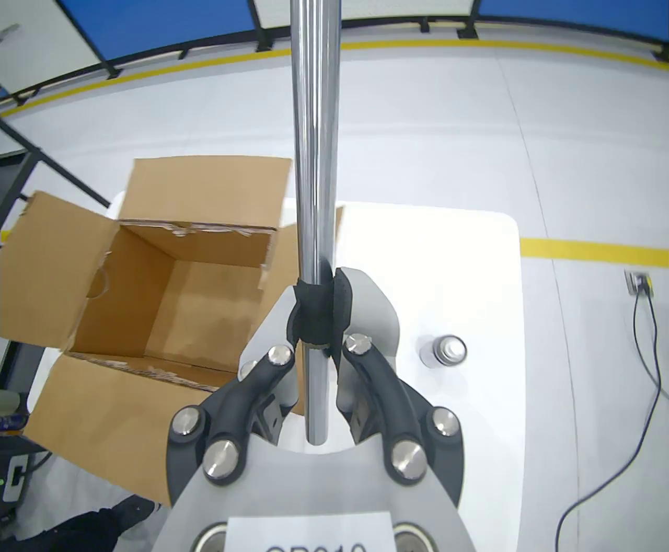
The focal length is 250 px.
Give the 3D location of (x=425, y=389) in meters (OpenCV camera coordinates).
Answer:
(0.158, 0.194, 0.416)

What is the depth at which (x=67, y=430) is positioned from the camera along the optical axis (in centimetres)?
29.1

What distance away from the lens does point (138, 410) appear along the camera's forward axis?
0.966 feet

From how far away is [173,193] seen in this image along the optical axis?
0.411 meters

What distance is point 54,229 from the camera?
1.257 ft

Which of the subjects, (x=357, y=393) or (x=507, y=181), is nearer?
(x=357, y=393)

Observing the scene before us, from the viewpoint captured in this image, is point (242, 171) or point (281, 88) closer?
point (242, 171)

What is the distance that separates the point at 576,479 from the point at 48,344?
1.446 metres

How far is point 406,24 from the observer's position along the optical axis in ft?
5.887

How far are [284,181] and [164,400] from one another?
1.077 ft

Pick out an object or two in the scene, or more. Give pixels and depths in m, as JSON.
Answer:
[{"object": "rod", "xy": [314, 130], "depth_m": 0.085}, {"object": "silver cap", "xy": [444, 352], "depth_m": 0.347}, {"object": "box", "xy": [172, 291], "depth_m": 0.527}]

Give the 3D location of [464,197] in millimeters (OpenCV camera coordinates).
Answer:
(669, -367, 1233)

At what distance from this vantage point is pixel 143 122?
171.7 cm

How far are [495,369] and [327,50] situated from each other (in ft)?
1.610

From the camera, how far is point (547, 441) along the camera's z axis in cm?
82.3

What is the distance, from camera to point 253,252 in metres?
0.449

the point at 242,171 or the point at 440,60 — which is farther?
the point at 440,60

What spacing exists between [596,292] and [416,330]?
1.091 metres
